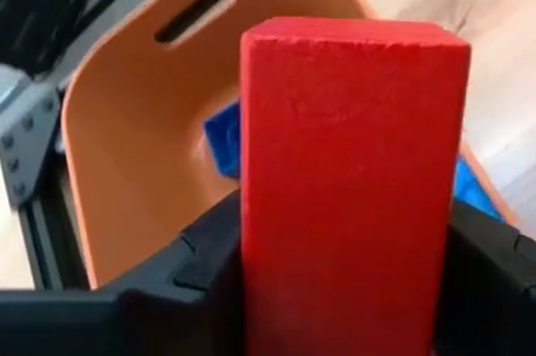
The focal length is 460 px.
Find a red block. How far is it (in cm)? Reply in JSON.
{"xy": [355, 84], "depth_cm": 6.4}
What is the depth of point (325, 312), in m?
0.073
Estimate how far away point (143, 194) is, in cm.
21.8
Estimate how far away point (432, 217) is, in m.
0.068
